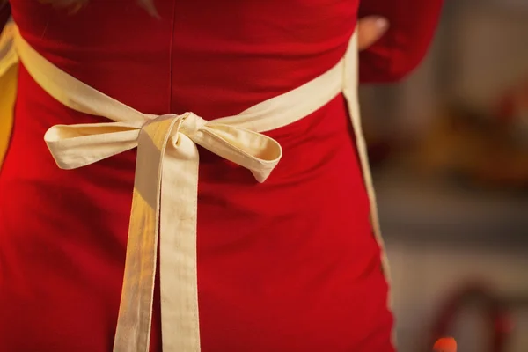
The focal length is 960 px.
Query: I'm curious how long the bow loop seen at (89, 143) is. In millimeters, please. Format: JSON
Result: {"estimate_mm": 80}
Query: I want to know how far the bow loop seen at (89, 143) is from the camera. In millimeters, please. Format: JSON
Result: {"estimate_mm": 853}
Query: How wide must the gripper open to fit around the bow loop seen at (89, 143) (millimeters)? Format: JSON
Result: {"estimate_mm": 35}
